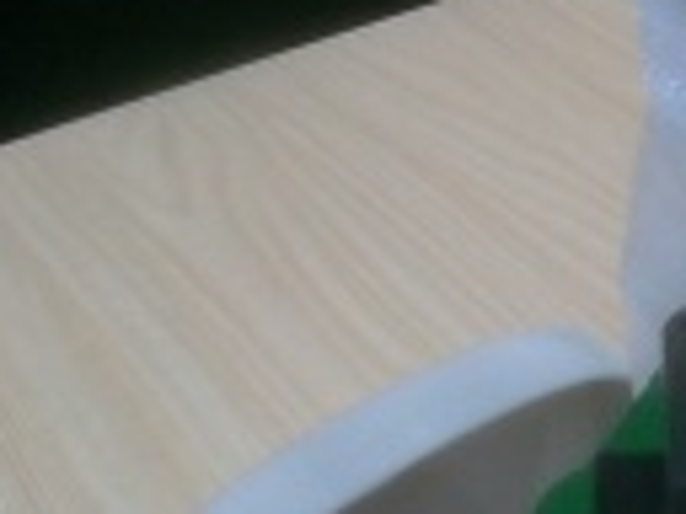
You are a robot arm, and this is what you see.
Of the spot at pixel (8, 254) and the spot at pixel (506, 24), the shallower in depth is the spot at pixel (8, 254).
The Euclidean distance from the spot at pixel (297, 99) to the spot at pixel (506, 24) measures 104 millimeters.
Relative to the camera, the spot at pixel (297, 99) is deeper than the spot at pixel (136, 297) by 82 millimeters.
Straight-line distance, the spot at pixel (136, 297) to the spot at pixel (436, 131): 134 millimeters.
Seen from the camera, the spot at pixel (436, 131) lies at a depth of 477 millimeters.
